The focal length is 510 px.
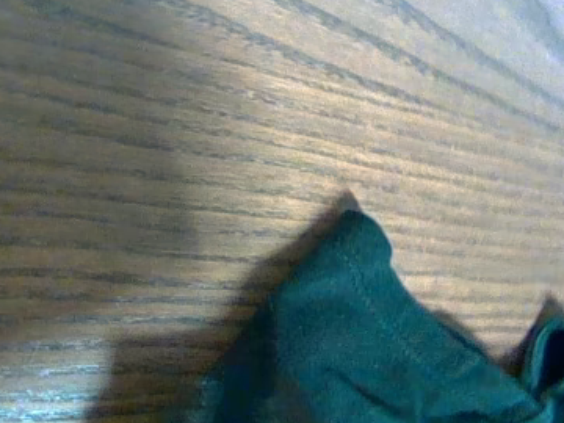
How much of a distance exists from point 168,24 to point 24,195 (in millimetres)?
53

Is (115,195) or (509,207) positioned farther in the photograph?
(509,207)

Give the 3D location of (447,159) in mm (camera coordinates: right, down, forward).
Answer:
(54, -17, 176)

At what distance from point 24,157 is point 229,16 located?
0.062 meters

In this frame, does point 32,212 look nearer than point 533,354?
Yes

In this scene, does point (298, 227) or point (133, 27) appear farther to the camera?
point (298, 227)

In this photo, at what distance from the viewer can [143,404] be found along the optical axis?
0.117 meters

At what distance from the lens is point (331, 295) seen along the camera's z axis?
14.1cm

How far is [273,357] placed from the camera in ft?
0.426

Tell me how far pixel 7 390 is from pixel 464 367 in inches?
5.16

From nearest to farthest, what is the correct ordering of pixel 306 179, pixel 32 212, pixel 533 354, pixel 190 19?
pixel 32 212
pixel 190 19
pixel 306 179
pixel 533 354

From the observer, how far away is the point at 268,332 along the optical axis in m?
0.132

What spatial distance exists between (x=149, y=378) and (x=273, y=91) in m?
0.080

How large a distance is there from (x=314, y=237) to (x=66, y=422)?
0.079 m

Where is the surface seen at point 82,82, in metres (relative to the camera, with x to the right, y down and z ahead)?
(-0.044, -0.029, 0.109)

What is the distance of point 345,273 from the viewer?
0.467 ft

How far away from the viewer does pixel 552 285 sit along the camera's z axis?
0.212 m

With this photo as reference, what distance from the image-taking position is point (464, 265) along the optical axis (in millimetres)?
182

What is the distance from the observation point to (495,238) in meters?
0.191

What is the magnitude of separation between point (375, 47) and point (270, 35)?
0.124 ft

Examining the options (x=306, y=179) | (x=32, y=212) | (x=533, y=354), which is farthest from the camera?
(x=533, y=354)

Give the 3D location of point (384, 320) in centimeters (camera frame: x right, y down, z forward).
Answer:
(2.9, 3.2, 15.1)

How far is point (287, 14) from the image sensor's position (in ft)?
0.459
